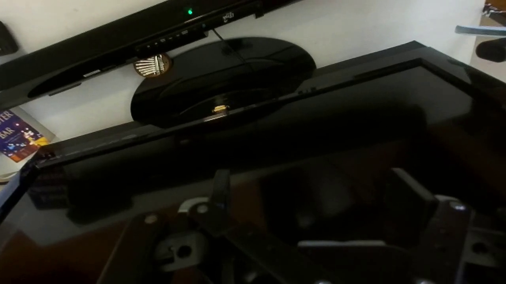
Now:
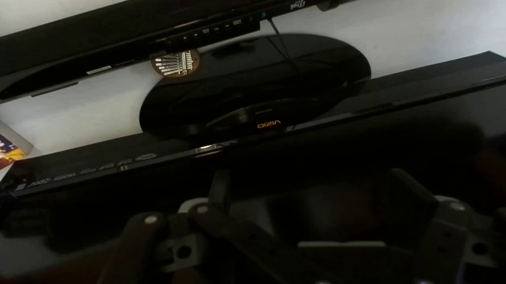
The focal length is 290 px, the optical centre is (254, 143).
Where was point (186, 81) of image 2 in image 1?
[164, 80]
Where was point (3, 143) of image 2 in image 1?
[33, 133]
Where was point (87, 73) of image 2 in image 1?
[84, 76]
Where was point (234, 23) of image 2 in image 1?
[182, 33]
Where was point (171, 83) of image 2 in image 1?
[152, 82]
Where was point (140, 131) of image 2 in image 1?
[131, 120]
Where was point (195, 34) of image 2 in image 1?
[155, 43]
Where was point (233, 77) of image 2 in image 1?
[199, 75]
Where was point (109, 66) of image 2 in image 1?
[98, 70]
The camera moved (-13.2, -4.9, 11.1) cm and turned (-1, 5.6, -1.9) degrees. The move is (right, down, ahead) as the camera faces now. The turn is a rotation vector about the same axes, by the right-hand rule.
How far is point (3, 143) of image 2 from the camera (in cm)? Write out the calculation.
In image 1: (33, 133)
Lens distortion: small
With the camera's turn undone = (33, 133) rotated by (1, -5.6, 1.9) degrees = (-15, 118)
Disparity in y = 118 - 143 = -25 px
Pixels from centre = 118 - 143 = -25 px
Depth = (focal length · move down - pixels from centre · move ahead) / disparity = (290 · (-4.9) - (-25) · 11.1) / (-25) = (-1421 - (-277.5)) / (-25) = -1143.5 / (-25) = 45.7 cm
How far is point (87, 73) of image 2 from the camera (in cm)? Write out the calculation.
In image 1: (84, 76)
Lens distortion: small
With the camera's turn undone = (84, 76) rotated by (1, -5.6, 1.9) degrees = (45, 60)
Disparity in x = 45 - 87 = -42 px
Pixels from centre = 45 - 254 = -209 px
Depth = (focal length · move right - pixels from centre · move ahead) / disparity = (290 · (-13.2) - (-209) · 11.1) / (-42) = (-3828 - (-2319.9)) / (-42) = -1508.1 / (-42) = 35.9 cm
